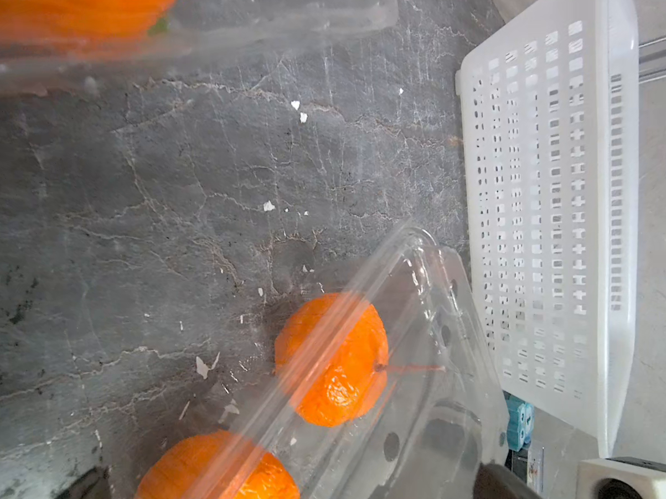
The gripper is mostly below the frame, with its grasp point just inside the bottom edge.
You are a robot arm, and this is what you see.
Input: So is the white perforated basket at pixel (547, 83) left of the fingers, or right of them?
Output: I'd say right.
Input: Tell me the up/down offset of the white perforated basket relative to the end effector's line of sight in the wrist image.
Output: Estimate: 8.8 cm up.
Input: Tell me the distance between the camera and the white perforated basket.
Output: The camera is 25.7 cm from the white perforated basket.
